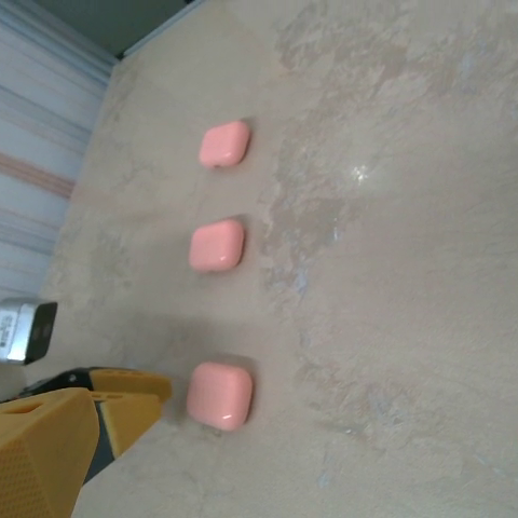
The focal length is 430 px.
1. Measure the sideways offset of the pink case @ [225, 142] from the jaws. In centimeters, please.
left 8.1 centimeters
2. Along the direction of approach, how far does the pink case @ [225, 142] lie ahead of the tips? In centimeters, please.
34.0 centimeters
